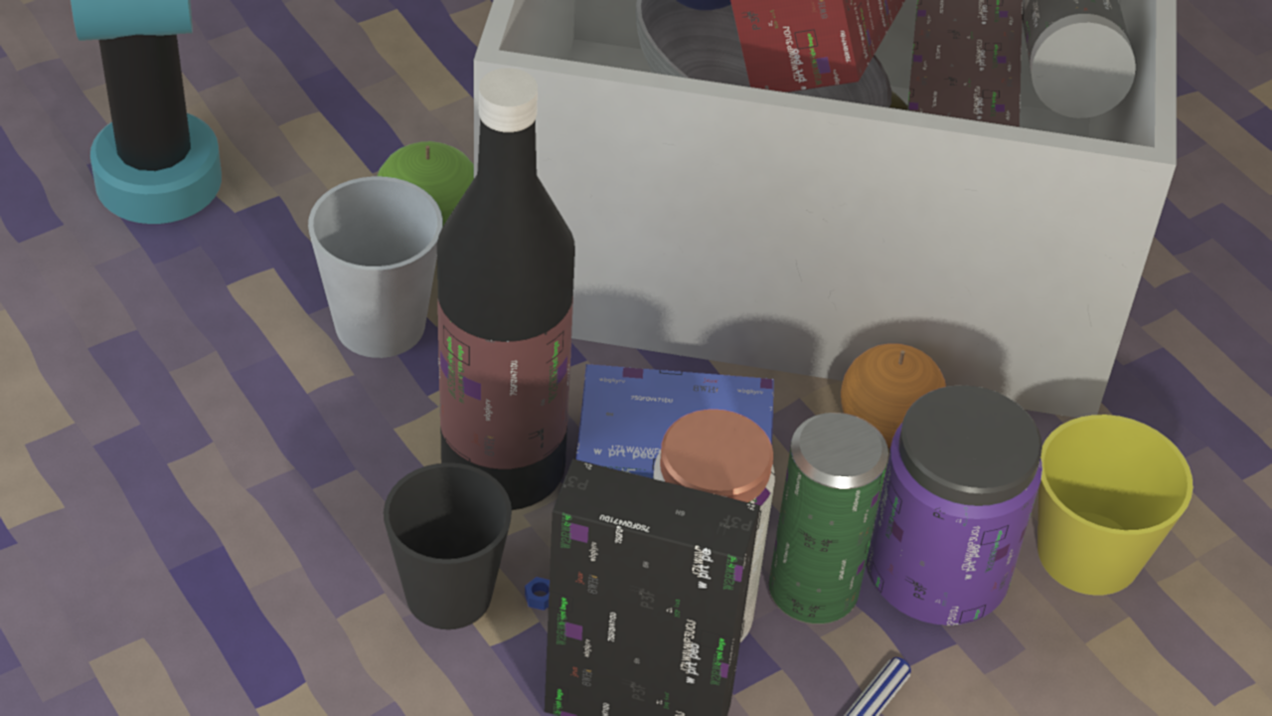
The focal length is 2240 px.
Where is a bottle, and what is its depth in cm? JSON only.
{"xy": [506, 306], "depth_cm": 120.7}
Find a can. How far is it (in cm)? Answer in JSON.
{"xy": [827, 517], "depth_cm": 121.6}
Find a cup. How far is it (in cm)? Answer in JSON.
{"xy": [377, 238], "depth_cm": 142.0}
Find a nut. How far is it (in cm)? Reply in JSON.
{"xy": [537, 587], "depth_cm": 129.7}
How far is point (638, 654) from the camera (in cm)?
117.9
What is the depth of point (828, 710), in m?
1.26
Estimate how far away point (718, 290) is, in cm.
138.2
